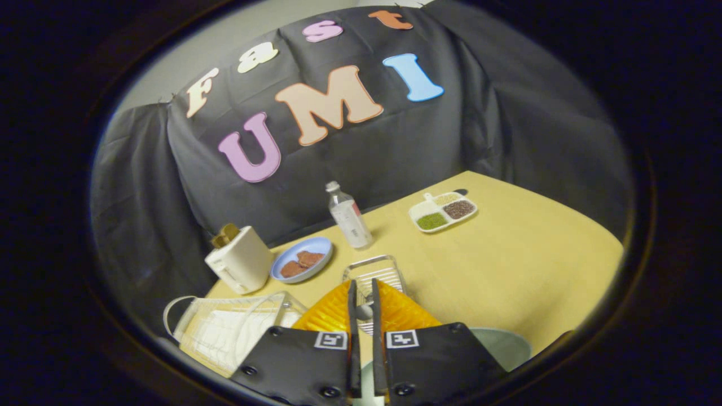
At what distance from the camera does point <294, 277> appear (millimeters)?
401 millimeters
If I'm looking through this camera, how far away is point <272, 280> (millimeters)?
482 millimeters
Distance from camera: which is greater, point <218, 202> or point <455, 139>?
point <218, 202>
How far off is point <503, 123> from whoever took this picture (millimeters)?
602 millimeters
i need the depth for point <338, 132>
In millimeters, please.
663 millimeters
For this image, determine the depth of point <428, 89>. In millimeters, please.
581 millimeters
